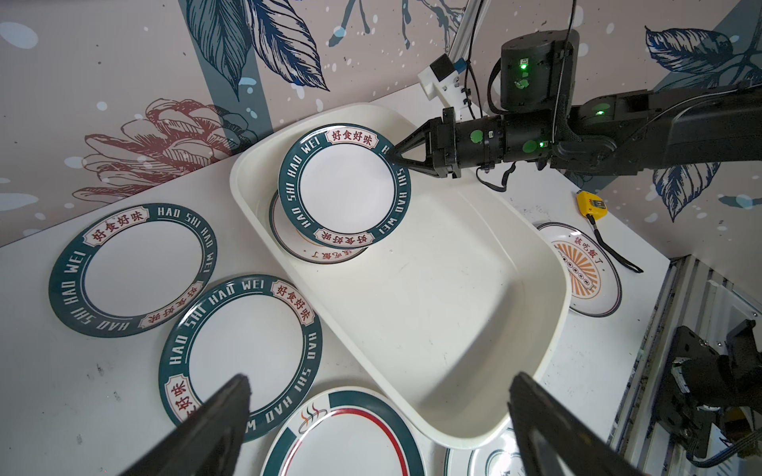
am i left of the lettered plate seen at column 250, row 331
No

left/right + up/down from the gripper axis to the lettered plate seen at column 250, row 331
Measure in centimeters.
16.7 centimetres to the left, 17.6 centimetres down

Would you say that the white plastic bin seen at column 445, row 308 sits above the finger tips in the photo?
Yes

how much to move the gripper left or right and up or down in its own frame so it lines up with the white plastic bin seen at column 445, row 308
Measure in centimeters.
10.5 centimetres to the right, 20.0 centimetres down

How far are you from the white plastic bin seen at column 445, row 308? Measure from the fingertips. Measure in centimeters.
Around 34.5 centimetres

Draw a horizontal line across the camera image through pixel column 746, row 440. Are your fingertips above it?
Yes

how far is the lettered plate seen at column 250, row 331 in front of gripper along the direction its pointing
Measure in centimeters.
Around 19.3 centimetres

